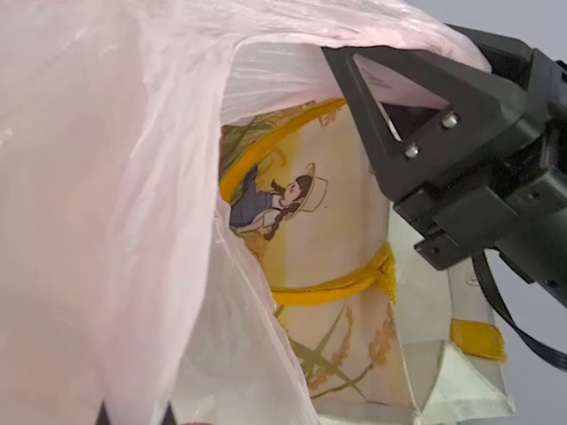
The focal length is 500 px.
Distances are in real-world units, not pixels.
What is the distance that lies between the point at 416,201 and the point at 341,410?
165mm

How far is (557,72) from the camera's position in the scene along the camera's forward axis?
258mm

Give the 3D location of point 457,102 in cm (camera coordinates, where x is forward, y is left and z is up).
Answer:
(22.1, -6.5, 4.3)

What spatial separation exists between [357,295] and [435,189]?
14.7 centimetres

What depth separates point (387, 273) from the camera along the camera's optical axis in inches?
13.86

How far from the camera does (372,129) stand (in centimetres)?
24.0

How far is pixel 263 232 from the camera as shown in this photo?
449 mm

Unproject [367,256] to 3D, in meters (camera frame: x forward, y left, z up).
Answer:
(0.373, -0.050, -0.025)

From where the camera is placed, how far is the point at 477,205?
0.230 metres

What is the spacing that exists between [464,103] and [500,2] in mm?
686

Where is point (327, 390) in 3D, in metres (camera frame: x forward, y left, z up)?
(0.371, -0.022, -0.106)

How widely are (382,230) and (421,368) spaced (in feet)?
0.259

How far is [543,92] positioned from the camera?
0.780 feet

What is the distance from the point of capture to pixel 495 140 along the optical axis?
0.725 ft

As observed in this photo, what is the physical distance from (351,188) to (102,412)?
34.1 centimetres

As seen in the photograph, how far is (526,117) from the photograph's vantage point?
0.220 meters

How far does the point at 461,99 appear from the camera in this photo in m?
0.220
